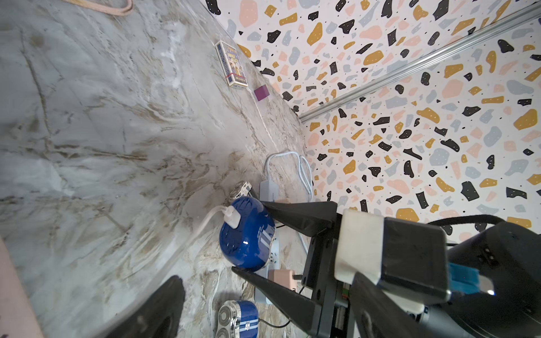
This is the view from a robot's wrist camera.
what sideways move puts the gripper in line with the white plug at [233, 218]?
left by 3 cm
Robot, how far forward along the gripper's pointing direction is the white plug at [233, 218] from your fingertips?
~6 cm
